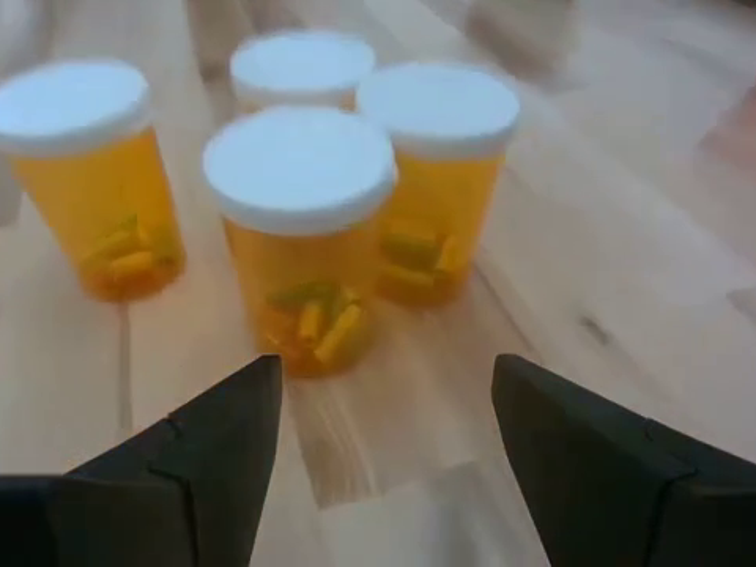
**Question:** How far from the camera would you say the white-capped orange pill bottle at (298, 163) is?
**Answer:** 11.7 centimetres

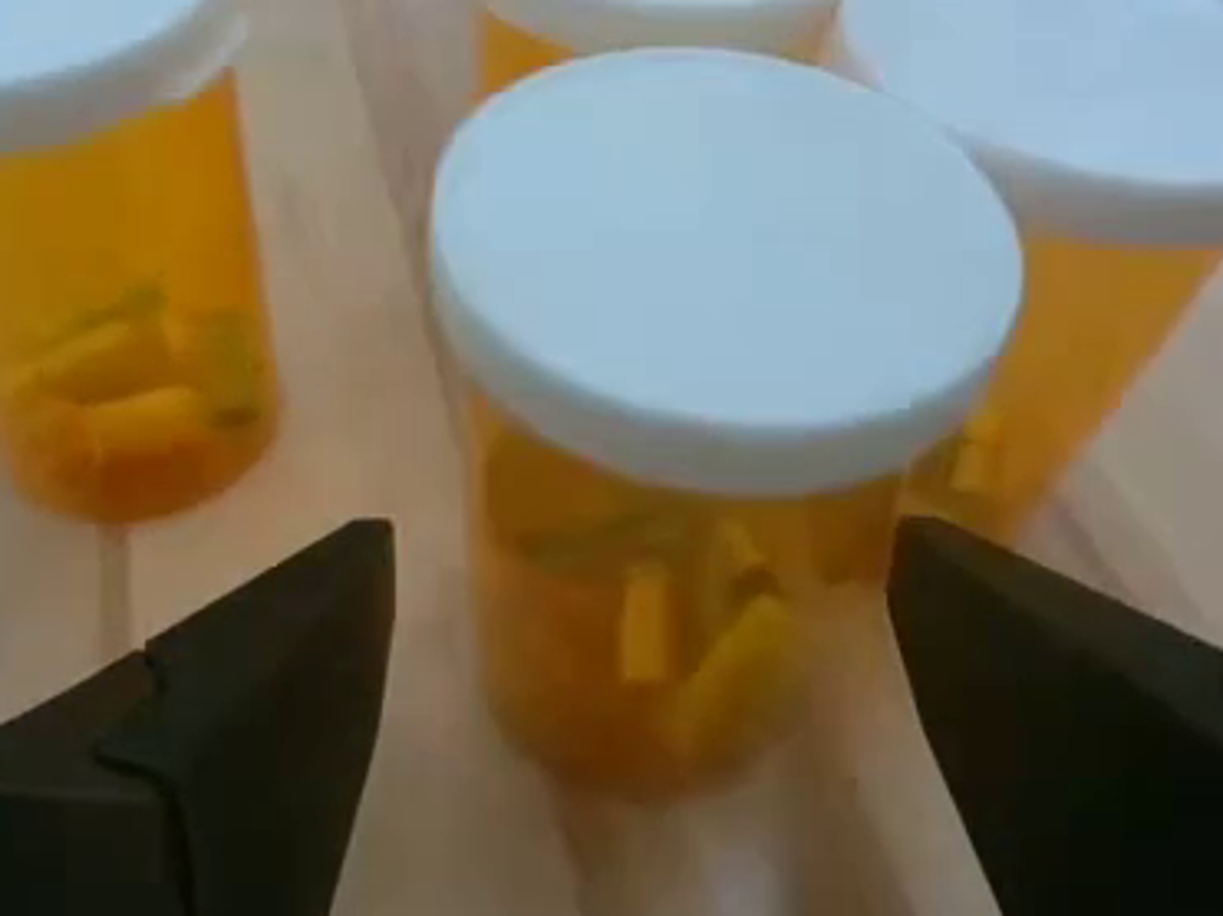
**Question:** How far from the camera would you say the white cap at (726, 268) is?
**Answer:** 7.7 centimetres

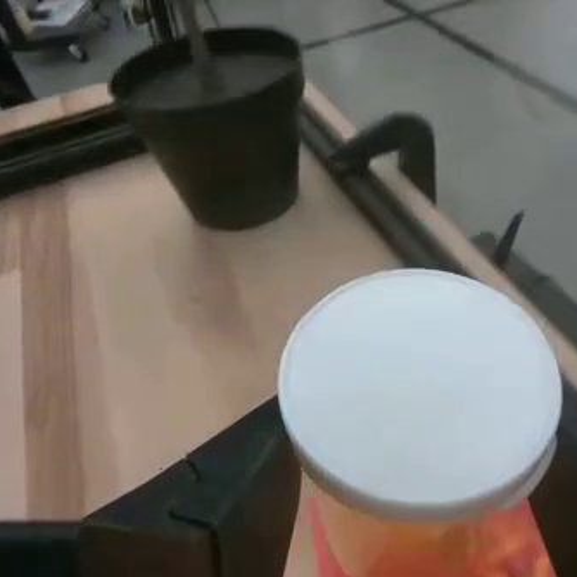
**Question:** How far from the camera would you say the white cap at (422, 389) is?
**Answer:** 8.7 centimetres

